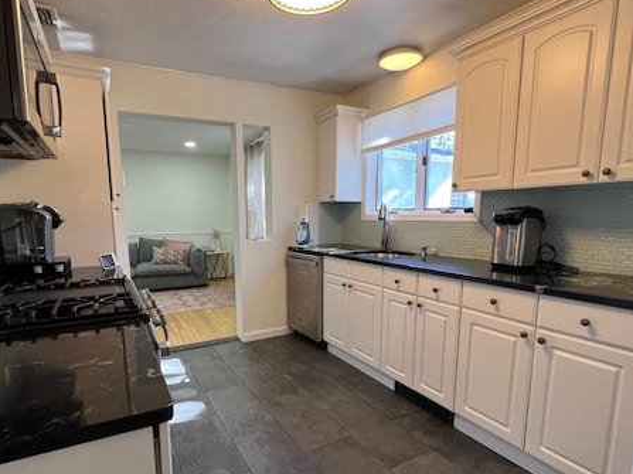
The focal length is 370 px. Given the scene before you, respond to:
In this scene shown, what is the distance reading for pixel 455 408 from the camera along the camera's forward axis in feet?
6.51

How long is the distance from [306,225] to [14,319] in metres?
2.69

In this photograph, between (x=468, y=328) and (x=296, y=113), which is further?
(x=296, y=113)

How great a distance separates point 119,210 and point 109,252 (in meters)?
0.36

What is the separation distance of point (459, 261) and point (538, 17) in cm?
133

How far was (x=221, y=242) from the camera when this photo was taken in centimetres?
711

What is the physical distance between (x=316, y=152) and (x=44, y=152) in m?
2.38

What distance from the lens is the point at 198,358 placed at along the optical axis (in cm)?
298

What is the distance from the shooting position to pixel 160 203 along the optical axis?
6.65 m

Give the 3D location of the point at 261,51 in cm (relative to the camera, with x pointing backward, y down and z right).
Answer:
(-275, -129, -40)

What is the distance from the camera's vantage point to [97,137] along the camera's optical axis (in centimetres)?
225

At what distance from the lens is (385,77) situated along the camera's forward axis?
329 centimetres

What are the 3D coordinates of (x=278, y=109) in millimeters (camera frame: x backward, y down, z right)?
(-3500, -1136, -365)

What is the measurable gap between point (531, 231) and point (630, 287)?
1.67ft

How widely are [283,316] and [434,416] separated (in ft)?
5.98

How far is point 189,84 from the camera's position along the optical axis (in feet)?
10.1

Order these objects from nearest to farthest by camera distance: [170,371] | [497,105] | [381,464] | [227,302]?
[381,464] < [497,105] < [170,371] < [227,302]

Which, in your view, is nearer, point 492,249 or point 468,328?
point 468,328

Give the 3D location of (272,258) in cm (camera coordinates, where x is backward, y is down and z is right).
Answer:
(-356, 22, -44)

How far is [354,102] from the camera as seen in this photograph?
3.67 metres

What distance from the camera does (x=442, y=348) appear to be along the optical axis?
6.76ft

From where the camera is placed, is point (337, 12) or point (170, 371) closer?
point (337, 12)

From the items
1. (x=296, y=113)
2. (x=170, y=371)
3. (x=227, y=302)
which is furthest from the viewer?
(x=227, y=302)
